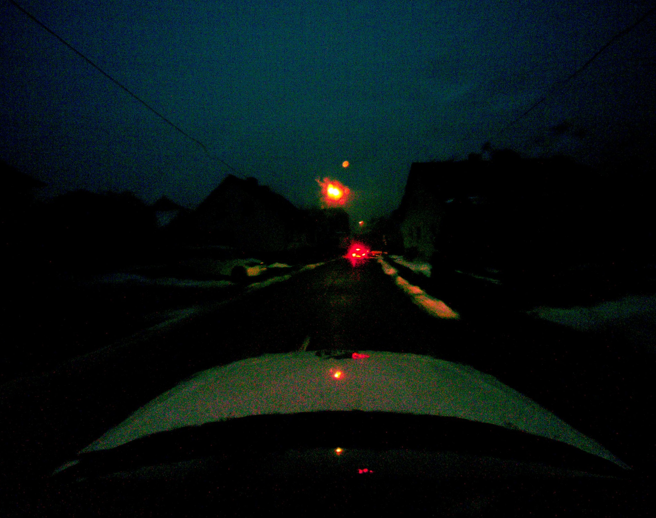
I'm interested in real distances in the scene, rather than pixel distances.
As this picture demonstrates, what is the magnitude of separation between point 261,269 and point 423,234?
15552 millimetres

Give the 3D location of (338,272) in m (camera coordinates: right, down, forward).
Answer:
(0.68, 0.85, 16.43)

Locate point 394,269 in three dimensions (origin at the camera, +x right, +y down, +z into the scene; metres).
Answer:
(4.02, 0.65, 15.91)

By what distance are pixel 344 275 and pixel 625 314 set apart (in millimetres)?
10858

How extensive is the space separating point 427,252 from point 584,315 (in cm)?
1826

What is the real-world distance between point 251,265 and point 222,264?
4.88 feet

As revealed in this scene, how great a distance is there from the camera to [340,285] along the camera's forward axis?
10.9 meters

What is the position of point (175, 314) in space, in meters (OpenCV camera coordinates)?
(-3.60, 1.29, 6.45)

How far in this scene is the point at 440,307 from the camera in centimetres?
607

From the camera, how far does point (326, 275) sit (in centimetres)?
1529

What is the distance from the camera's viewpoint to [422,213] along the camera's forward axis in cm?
2321

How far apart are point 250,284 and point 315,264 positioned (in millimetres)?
13521

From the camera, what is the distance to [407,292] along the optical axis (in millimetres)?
8748

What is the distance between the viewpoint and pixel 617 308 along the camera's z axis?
5095 mm

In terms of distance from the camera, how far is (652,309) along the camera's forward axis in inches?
190

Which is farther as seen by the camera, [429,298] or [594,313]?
[429,298]

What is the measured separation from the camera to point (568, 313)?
511 centimetres

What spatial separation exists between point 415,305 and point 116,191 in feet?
51.9

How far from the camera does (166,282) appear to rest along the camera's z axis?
12.1 metres
